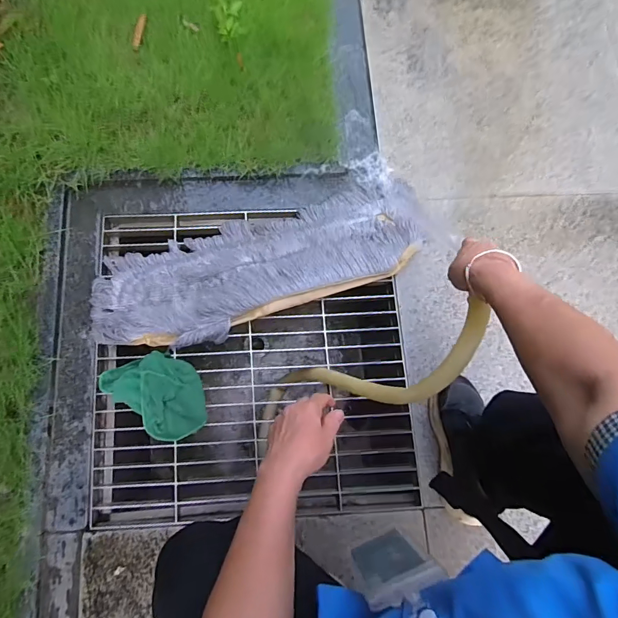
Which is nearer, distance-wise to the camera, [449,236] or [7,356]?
[7,356]

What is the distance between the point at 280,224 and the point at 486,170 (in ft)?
1.475

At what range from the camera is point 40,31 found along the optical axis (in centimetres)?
75.8

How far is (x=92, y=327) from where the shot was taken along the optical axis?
758mm

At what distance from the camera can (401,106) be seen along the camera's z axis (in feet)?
3.000

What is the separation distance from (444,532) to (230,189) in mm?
752

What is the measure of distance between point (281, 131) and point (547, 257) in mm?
601

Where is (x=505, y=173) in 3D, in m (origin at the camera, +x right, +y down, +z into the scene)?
(0.402, -0.283, 0.884)

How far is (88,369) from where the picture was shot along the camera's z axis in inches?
29.56

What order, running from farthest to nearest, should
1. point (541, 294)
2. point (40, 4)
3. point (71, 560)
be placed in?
point (40, 4)
point (71, 560)
point (541, 294)

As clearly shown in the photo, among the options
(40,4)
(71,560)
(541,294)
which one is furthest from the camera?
(40,4)

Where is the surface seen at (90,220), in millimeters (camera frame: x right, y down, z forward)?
(-457, -185, 809)

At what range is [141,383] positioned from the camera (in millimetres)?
717

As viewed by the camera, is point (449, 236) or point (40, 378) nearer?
point (40, 378)

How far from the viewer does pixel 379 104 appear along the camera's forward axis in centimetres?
91.2

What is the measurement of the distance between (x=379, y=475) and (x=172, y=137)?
771 millimetres

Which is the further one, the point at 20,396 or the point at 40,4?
the point at 40,4

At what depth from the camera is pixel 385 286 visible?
0.849 meters

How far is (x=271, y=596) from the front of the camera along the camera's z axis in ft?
1.213

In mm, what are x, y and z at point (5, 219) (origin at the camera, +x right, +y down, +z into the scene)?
(-578, -170, 725)

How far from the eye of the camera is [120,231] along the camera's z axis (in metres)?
0.822

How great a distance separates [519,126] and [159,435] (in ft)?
3.169

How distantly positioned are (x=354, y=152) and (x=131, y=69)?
19.27 inches
